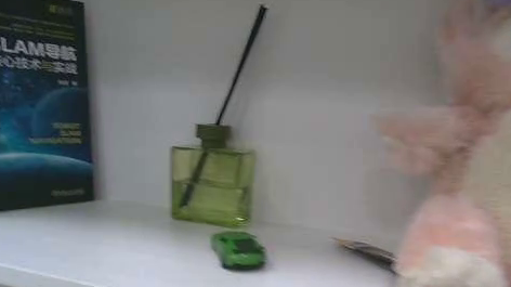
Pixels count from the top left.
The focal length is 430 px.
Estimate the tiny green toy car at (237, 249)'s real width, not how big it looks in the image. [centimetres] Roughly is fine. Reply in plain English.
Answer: I'd say 5 centimetres.
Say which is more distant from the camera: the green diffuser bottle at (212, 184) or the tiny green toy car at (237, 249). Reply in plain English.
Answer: The green diffuser bottle is deeper.
